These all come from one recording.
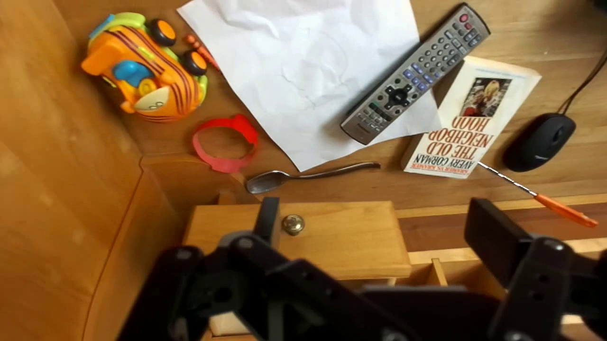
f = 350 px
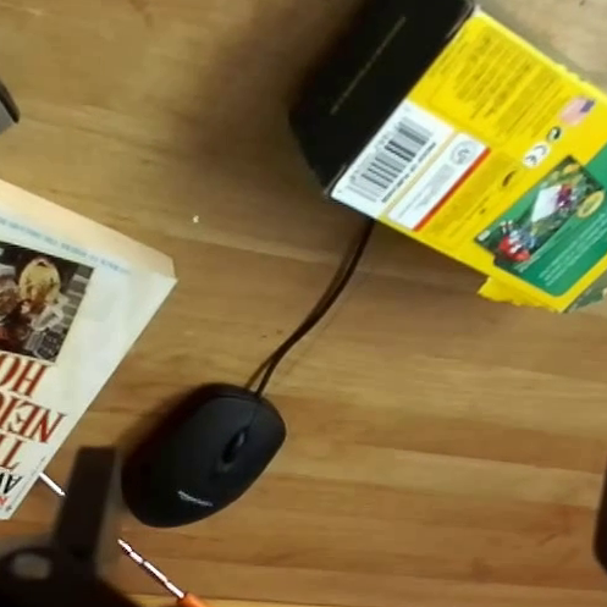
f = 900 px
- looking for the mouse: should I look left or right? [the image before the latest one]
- Right.
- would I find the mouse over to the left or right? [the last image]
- Left.
